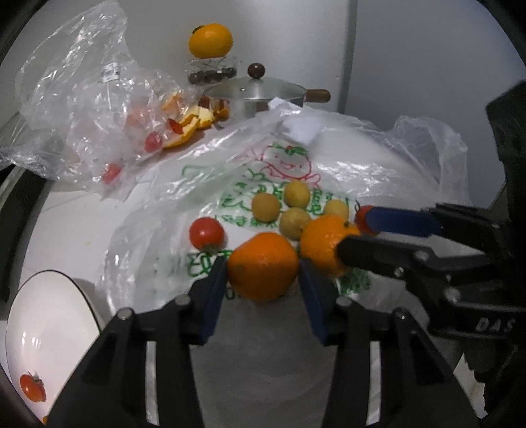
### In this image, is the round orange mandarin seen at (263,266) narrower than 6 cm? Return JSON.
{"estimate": true}

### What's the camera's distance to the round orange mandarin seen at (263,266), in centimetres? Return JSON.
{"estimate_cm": 10.6}

